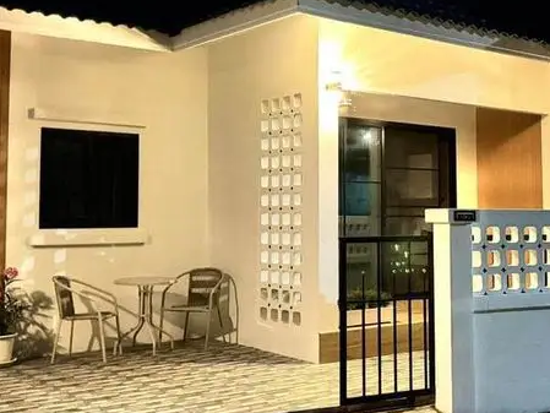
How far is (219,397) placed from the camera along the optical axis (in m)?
7.18

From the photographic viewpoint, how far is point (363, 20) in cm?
804

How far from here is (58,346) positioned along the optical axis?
9.30 m

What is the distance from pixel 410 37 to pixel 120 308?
4.48m

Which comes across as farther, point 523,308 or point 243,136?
point 243,136

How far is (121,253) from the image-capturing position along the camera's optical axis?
982cm

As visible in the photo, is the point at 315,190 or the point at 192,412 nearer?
the point at 192,412

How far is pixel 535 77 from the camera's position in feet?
35.7

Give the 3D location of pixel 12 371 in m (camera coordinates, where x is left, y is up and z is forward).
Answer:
(2.52, -1.59, 8.51)

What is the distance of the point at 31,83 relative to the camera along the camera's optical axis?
9.25m

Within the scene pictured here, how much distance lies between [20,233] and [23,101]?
1.41 meters

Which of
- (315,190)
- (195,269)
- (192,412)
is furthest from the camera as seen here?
(195,269)

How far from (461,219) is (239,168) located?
153 inches

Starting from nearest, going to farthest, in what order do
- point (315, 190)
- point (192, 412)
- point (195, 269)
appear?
point (192, 412)
point (315, 190)
point (195, 269)

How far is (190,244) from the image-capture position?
33.8 feet

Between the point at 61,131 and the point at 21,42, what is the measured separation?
3.42ft

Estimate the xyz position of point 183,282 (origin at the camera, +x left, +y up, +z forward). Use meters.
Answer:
(1.09, -0.91, 10.29)

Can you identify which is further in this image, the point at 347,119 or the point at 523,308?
the point at 347,119

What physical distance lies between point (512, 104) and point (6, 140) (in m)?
6.13

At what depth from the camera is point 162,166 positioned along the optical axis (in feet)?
33.2

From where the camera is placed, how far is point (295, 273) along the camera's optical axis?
887cm

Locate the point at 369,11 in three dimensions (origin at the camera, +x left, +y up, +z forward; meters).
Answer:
(-0.92, 1.91, 8.06)

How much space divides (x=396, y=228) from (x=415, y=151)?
114 centimetres
